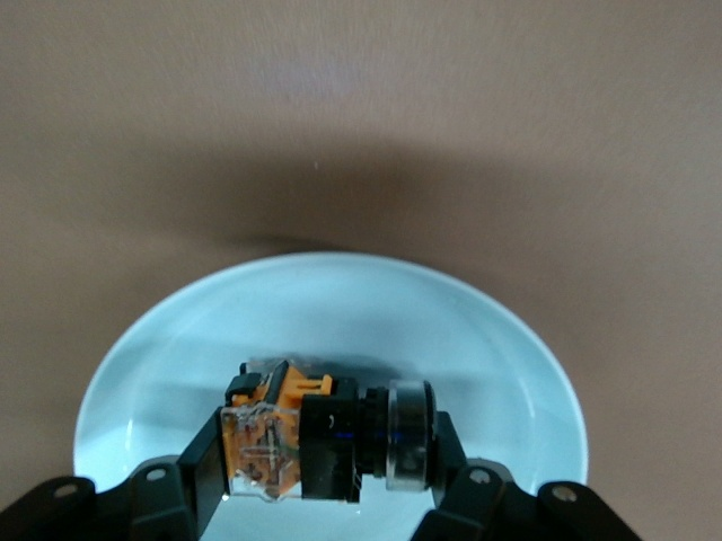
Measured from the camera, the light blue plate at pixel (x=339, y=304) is 5.8 inches away.
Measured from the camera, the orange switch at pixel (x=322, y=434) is 5.2 inches away.
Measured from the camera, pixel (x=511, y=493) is 4.3 inches away.
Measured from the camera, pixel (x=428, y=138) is 5.4 inches away.
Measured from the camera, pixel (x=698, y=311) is 6.2 inches away.
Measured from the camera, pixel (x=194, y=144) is 5.3 inches away.
